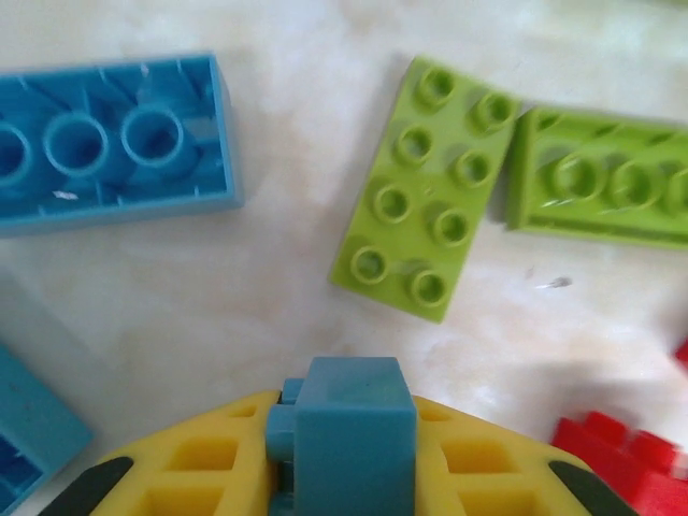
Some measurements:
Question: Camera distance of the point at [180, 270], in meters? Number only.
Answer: 0.113

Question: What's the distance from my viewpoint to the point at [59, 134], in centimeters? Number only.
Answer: 9.0

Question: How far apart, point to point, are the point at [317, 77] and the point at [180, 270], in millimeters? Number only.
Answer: 64

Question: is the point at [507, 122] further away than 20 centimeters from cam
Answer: No.

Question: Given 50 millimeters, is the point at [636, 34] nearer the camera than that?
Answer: No.

